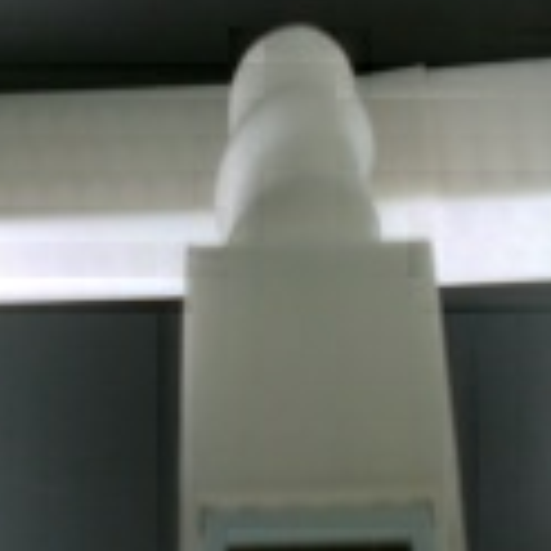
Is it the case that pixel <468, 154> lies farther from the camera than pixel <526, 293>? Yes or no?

no

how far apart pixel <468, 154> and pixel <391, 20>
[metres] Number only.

0.031

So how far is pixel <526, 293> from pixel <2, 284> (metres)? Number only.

0.175

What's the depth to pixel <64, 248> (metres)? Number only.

0.200

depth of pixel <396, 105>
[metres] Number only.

0.204

